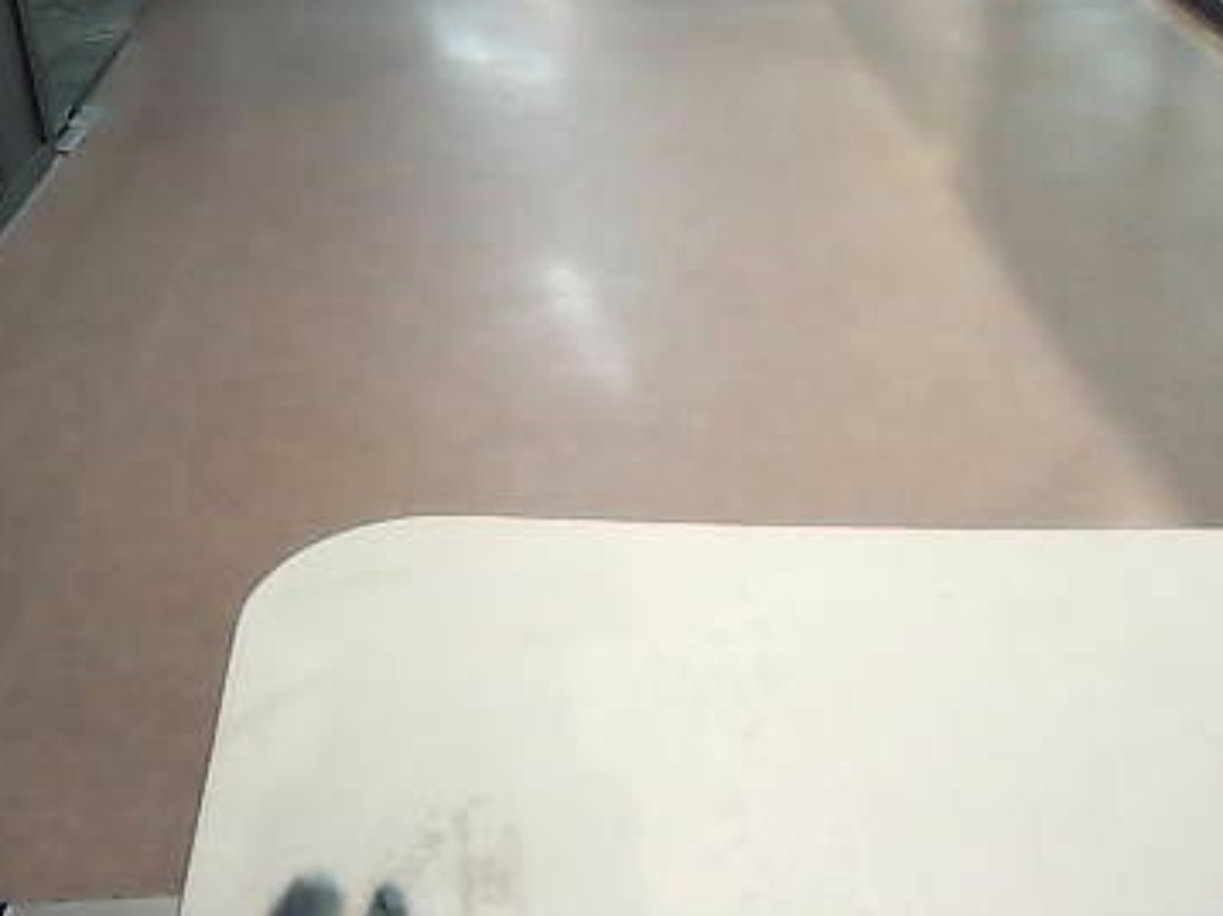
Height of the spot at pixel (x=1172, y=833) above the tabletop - 0.0 cm
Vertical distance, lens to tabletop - 23.8 cm
